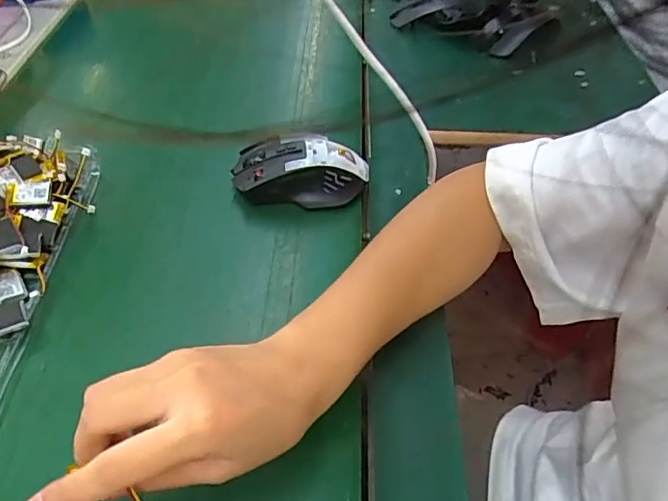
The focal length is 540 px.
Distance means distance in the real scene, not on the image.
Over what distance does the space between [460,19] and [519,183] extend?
0.35 m

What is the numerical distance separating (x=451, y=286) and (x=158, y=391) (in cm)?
20.5

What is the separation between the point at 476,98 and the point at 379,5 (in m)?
0.20

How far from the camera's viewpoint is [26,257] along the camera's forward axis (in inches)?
15.09

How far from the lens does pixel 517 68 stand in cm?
60.3

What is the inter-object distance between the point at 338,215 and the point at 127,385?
24.8cm

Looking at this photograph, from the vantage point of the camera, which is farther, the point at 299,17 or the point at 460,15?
the point at 299,17

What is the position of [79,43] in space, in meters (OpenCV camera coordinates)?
(-0.409, -0.332, 0.831)

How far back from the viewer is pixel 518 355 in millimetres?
1216

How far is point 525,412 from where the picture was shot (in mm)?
533

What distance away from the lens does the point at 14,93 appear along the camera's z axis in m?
0.87

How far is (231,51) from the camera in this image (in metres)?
1.01

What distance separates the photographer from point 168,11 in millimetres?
914

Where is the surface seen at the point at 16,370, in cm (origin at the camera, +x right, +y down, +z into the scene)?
(-21.1, 8.0, 34.3)

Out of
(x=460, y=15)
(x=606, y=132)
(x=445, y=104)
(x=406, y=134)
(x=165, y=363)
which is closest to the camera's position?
(x=165, y=363)

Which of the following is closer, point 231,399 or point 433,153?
point 231,399

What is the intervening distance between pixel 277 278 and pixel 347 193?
101 mm

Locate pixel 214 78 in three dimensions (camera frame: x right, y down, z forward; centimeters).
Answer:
(-24.9, -35.7, 109.8)

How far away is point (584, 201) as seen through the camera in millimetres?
330

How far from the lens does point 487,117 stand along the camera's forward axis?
1.845 feet

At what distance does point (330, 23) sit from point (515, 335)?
2.724ft

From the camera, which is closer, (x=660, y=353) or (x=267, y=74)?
(x=660, y=353)

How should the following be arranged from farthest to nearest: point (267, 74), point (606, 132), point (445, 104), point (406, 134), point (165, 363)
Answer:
point (267, 74) → point (445, 104) → point (406, 134) → point (606, 132) → point (165, 363)
